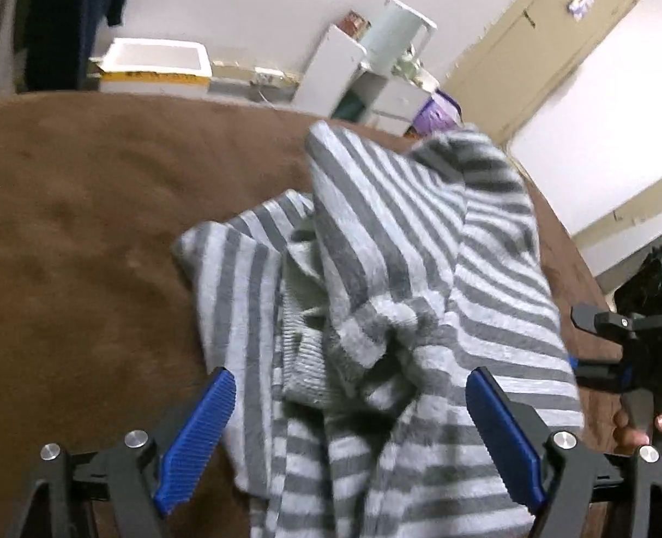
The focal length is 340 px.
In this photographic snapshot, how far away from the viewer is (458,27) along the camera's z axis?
3.926ft

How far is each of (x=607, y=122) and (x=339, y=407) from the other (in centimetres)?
261.6

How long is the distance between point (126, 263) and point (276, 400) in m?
0.114

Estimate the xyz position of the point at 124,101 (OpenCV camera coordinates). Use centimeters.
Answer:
(-17.9, -14.5, 22.3)

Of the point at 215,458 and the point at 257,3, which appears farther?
the point at 257,3

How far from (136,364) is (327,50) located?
125.1 cm

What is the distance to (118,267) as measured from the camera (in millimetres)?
164

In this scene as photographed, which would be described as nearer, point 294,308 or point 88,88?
point 294,308

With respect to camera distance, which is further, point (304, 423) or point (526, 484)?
point (304, 423)

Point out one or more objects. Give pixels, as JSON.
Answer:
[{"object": "striped garment", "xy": [399, 315]}]

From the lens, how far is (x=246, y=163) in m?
0.261

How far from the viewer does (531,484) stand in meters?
0.056

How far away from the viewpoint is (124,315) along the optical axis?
153 millimetres

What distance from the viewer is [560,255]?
55.9 centimetres

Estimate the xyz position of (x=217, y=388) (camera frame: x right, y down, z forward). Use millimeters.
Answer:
(-36, 37, 97)

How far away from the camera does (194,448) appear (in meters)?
0.077

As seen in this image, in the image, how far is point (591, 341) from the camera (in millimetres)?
451

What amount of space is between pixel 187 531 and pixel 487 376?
0.149 metres
